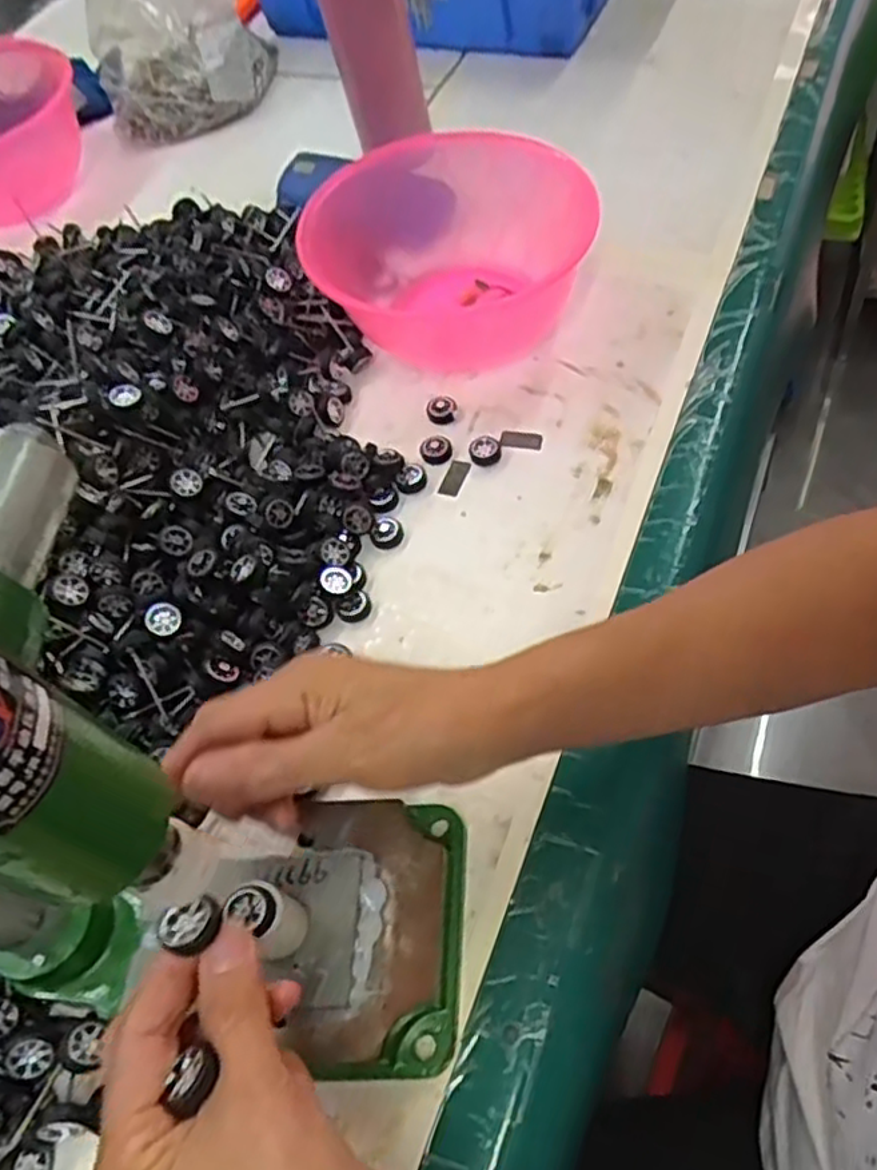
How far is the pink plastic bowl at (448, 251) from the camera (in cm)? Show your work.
Opposite edges: (295, 236), (597, 236)
True size ≈ 21.7 cm
Size in pixels = 597 - 295 = 302 px
Focal length ≈ 810 px
Depth = focal length · true size / size in pixels = 810 · 21.7 / 302 = 58.2 cm
